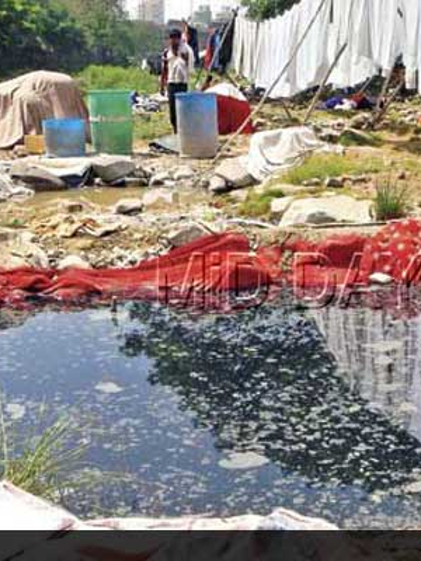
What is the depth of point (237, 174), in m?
8.04
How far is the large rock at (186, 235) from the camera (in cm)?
591.0
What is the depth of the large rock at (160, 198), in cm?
737.5
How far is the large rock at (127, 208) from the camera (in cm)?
702.3
